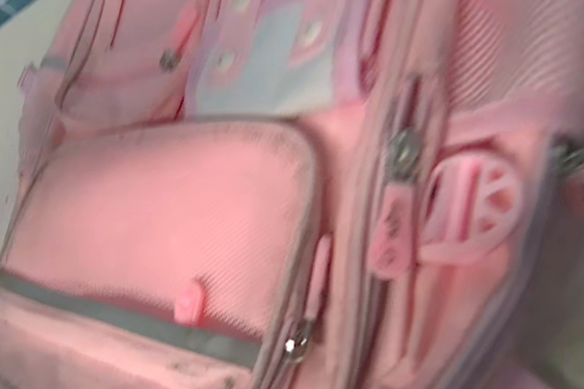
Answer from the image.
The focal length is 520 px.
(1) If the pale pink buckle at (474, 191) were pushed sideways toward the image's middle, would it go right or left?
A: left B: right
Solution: A: left
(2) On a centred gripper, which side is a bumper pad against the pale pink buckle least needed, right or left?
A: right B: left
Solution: B: left
